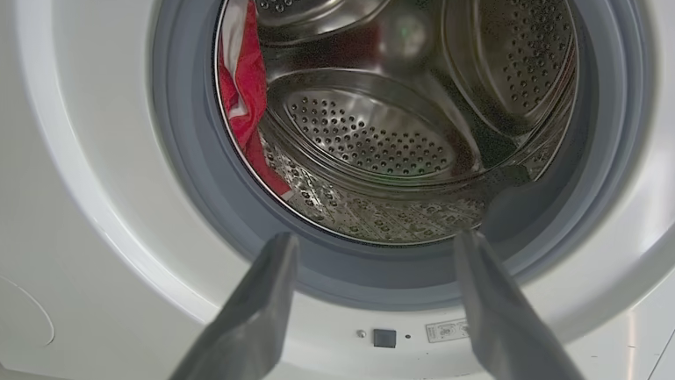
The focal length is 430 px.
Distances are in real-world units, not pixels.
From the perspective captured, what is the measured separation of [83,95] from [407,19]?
44.0 cm

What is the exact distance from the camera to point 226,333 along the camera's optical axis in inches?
3.23

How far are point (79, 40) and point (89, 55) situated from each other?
11 mm

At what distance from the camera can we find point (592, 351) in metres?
0.35

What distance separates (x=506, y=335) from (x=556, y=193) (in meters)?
0.29

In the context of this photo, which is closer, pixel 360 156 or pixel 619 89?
pixel 619 89

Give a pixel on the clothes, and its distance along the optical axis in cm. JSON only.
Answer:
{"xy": [245, 89], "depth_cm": 44.4}

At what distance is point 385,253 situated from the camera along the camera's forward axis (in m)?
0.42

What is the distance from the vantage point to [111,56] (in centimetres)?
32.4

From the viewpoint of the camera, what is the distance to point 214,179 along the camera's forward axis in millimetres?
358

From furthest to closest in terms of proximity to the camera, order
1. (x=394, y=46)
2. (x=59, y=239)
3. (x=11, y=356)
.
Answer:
(x=394, y=46), (x=11, y=356), (x=59, y=239)

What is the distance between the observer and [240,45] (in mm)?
431

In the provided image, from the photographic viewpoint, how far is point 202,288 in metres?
0.42

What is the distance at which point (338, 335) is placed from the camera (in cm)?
41.8

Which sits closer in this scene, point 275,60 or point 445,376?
point 445,376

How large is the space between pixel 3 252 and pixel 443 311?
1.325 feet

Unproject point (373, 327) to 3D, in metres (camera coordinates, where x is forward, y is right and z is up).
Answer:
(0.406, 0.034, -0.133)

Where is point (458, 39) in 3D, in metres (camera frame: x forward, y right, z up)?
(0.623, 0.175, 0.218)
